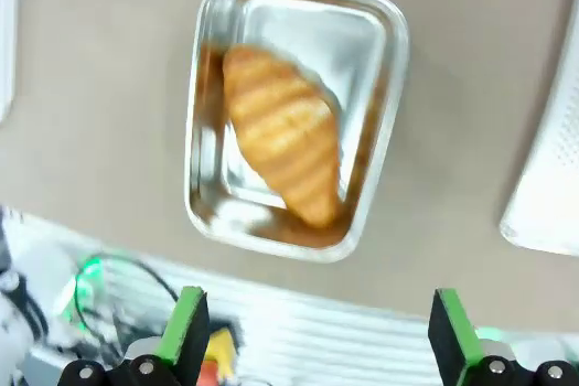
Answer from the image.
I want to know how far the steel container is from the camera.
=> The camera is separated from the steel container by 21.0 centimeters.
Width of the croissant please.
=> The croissant has a width of 7.2 centimeters.
What is the real-world size of the croissant at its longest?
=> The overall length of the croissant works out to 12.8 centimeters.
What depth would a depth sensor at the camera report for the croissant?
=> The camera sees the croissant at a depth of 26.2 centimeters.
